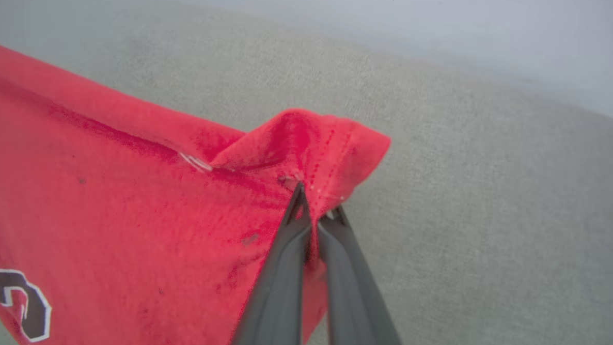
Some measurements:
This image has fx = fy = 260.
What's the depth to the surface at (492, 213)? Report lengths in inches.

Approximately 8.8 in

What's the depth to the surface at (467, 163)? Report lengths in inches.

Approximately 9.6 in

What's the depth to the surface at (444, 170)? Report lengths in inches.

Approximately 9.5 in

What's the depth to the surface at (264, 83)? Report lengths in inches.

Approximately 11.5 in

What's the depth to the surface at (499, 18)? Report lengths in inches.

Approximately 14.5 in

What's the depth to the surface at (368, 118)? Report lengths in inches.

Approximately 10.5 in

